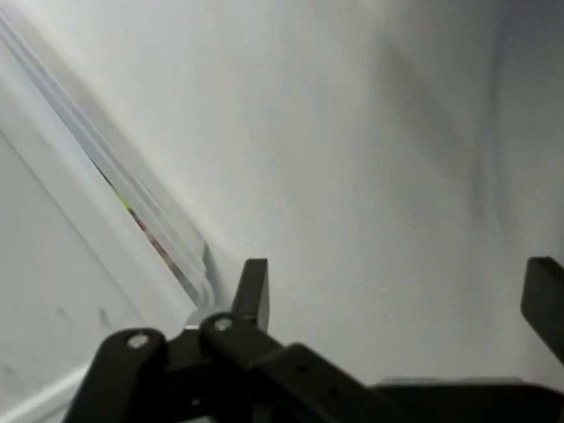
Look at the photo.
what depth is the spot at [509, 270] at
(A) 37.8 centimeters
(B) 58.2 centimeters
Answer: (A)
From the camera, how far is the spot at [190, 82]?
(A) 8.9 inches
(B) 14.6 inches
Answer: (B)
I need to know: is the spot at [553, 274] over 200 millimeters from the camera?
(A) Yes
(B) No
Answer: (B)
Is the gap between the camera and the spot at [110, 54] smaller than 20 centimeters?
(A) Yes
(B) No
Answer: (B)
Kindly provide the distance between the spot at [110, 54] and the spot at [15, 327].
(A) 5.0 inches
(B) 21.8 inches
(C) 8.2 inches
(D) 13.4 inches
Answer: (C)
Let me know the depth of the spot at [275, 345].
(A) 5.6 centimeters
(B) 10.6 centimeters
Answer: (B)
